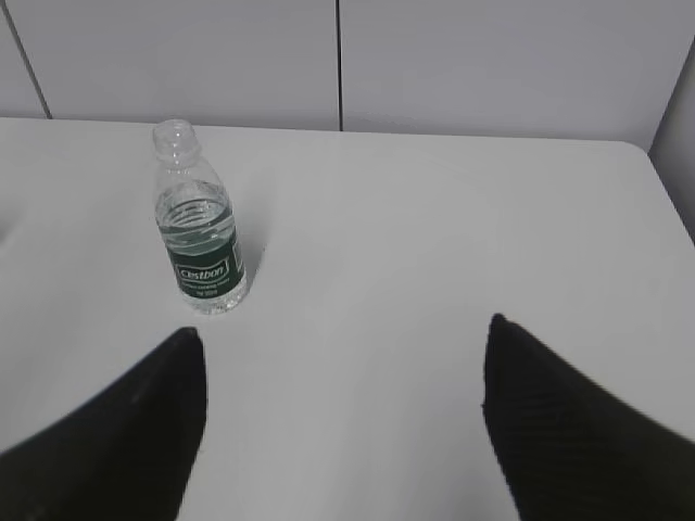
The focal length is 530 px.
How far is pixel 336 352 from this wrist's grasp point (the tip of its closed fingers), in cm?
33.8

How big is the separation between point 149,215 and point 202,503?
322mm

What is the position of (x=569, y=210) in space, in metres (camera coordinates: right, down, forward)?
(0.239, -0.033, 0.583)

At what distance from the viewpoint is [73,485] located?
2.65 inches

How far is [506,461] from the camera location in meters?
0.108

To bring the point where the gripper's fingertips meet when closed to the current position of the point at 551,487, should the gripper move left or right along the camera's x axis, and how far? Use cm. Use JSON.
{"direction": "right", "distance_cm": 3.4}

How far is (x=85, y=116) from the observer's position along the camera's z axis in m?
0.733

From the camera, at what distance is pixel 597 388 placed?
8.9 cm

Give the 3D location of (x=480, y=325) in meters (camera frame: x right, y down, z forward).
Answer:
(0.115, 0.075, 0.471)

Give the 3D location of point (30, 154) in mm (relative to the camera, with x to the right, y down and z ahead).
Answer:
(-394, -106, 663)

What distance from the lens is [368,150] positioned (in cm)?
67.1

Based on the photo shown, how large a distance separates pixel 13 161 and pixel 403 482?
59.0 cm

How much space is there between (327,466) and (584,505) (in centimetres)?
33.6

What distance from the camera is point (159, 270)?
52.2cm

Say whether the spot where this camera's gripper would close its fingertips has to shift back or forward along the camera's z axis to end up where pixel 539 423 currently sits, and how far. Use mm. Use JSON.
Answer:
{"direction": "back", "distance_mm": 30}

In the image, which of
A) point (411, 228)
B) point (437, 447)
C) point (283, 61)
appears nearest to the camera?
point (437, 447)

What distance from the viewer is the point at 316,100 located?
68.7 centimetres

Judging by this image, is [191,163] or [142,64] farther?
[142,64]

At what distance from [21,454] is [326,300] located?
0.421 metres

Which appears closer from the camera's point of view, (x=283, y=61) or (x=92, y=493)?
(x=92, y=493)

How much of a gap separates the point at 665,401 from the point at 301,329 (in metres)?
0.296

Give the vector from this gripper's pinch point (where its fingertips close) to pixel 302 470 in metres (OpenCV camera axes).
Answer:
(-0.033, 0.138, 0.259)

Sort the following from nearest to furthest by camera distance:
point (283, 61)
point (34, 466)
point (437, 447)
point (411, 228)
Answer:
1. point (34, 466)
2. point (437, 447)
3. point (411, 228)
4. point (283, 61)

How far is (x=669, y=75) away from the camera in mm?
629

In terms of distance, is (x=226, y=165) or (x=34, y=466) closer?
(x=34, y=466)

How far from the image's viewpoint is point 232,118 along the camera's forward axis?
0.717 metres

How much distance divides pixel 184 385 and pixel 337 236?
453mm
